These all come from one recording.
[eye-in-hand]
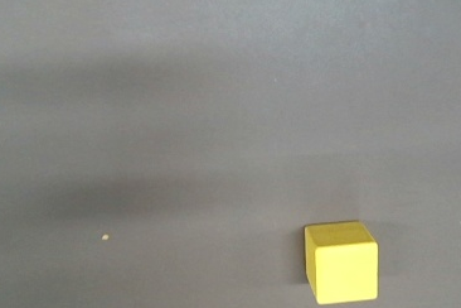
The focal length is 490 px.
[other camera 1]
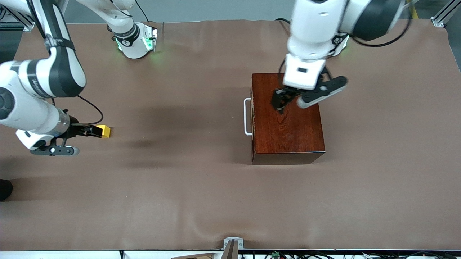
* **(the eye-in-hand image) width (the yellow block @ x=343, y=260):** 6.0 centimeters.
